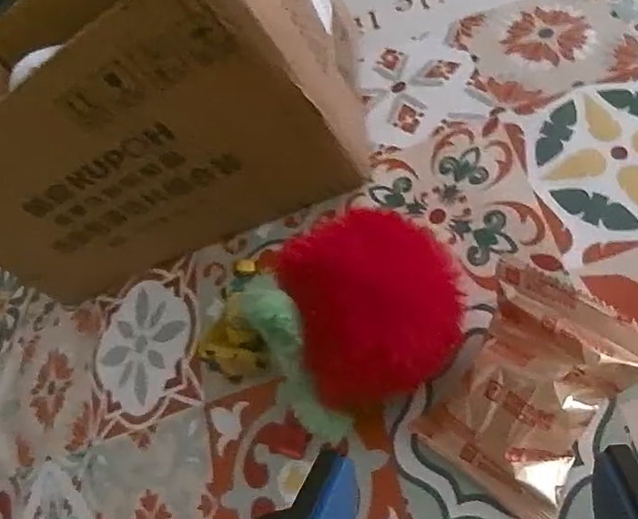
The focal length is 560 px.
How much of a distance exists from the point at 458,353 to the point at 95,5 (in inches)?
12.31

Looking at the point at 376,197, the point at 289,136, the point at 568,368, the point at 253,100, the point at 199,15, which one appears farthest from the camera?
the point at 376,197

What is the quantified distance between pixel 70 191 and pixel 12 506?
22.5 centimetres

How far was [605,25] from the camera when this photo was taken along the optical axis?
27.2 centimetres

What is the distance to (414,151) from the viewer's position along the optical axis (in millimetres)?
286

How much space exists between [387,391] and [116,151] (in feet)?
0.536

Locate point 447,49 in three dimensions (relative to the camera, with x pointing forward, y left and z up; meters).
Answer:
(0.316, -0.071, 0.128)

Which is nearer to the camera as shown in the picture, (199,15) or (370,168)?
(199,15)

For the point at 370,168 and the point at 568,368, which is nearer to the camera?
the point at 568,368

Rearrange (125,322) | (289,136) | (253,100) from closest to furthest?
(253,100), (289,136), (125,322)

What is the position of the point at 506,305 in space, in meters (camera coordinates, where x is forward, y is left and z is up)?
(0.191, -0.066, -0.016)

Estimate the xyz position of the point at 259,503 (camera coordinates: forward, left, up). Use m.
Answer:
(0.236, 0.031, -0.107)

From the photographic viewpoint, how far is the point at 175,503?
0.846ft

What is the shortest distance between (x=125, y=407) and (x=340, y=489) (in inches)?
9.22

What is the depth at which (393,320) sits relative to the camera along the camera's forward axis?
7.35 inches

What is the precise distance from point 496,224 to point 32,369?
0.332 meters

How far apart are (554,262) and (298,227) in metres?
0.135

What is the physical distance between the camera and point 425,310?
18.9 centimetres

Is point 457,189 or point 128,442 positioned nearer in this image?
point 457,189

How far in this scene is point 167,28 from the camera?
19.5cm

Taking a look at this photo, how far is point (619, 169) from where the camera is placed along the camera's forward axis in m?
0.227

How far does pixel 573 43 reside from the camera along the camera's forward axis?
0.275m

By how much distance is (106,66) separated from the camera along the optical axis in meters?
0.206
